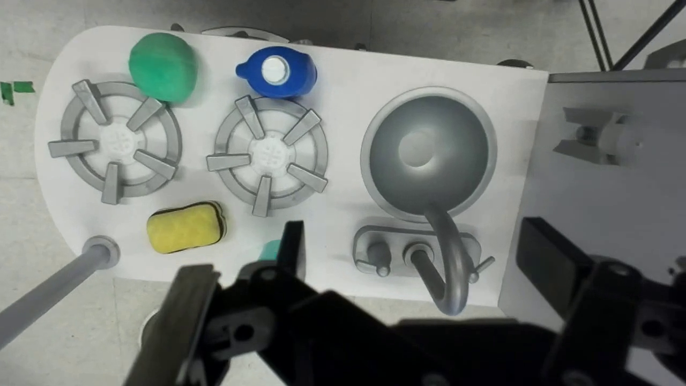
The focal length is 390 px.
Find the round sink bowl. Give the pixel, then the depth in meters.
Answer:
[461,145], 0.469 meters

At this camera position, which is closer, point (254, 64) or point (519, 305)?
point (254, 64)

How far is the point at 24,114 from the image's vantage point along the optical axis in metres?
0.934

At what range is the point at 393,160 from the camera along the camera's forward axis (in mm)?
478

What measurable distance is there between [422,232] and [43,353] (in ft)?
3.870

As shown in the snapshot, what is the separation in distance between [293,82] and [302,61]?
2.2 centimetres

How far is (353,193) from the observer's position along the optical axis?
0.481 meters

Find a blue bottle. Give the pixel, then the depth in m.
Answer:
(300, 72), 0.390 m

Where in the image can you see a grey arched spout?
[455, 262]

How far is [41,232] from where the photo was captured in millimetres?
1007

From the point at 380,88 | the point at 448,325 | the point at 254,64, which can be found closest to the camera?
the point at 448,325

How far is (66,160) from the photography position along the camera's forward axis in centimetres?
47.3

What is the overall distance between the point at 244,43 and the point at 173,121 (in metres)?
0.122

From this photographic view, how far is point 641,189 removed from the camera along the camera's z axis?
30.9 cm

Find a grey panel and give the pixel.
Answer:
[583,198]

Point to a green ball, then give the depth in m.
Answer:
(163, 67), 0.414 m

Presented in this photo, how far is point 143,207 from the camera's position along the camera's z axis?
0.484m

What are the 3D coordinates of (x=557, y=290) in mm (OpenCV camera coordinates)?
(70, 31, 130)

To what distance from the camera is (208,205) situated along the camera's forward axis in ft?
1.519

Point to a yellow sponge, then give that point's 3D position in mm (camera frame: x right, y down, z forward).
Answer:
[185,228], at (-188, 39, 463)

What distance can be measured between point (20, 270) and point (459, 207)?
1.152 m

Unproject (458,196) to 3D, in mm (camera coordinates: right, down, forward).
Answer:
(137, 2, 475)
